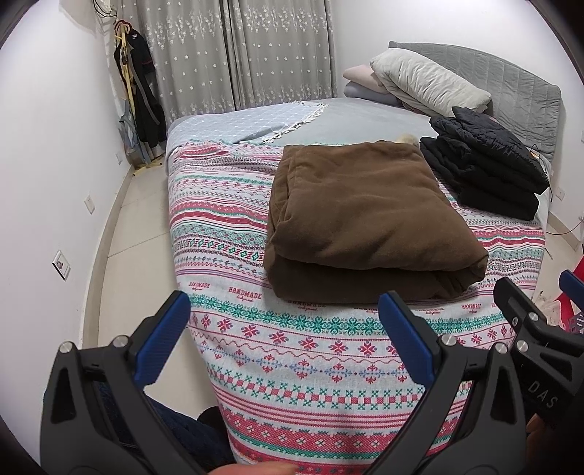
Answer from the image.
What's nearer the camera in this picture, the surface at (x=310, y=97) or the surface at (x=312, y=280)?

I'd say the surface at (x=312, y=280).

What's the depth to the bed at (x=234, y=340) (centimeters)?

It's roughly 18.0 centimetres from the lens.

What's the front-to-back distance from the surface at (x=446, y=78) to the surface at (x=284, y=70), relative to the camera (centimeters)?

The surface at (x=284, y=70) is farther by 117.7 centimetres.

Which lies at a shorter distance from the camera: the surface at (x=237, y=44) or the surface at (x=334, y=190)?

The surface at (x=334, y=190) is in front.

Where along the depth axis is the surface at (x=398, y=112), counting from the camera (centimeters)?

Somewhere near 119.6 centimetres.

